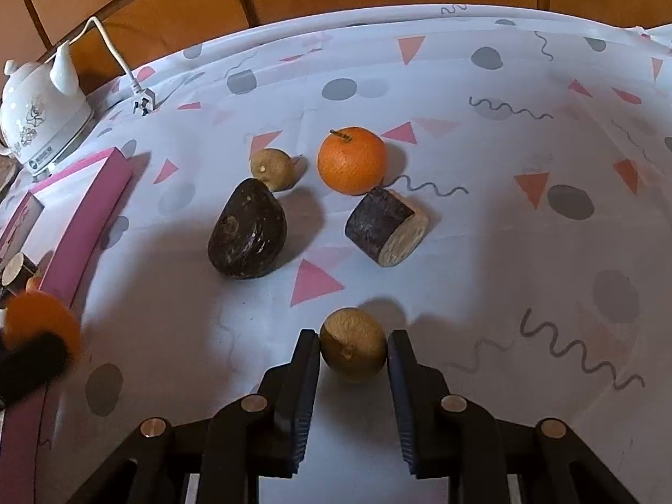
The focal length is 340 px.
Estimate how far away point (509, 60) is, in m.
0.255
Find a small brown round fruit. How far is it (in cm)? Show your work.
Location: (353, 345)
Opposite edges: (353, 307), (353, 379)
Span in the image = 379 - 307 = 72 px
Actual span ≈ 2.7 cm
Distance from the camera = focal length × actual span / span in the image = 340 × 2.7 / 72 = 12.8 cm
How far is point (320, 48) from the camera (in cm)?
33.2
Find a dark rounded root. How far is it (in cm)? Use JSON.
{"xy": [248, 232], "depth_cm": 14.9}
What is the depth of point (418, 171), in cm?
19.7
